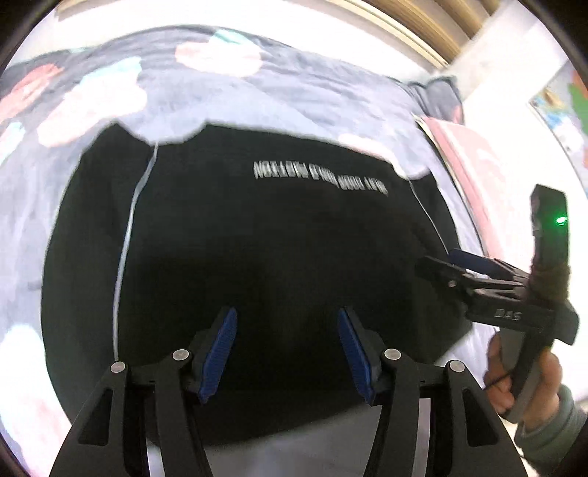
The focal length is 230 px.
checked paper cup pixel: no checked paper cup visible
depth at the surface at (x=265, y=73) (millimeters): 412
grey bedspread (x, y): (x=257, y=92)
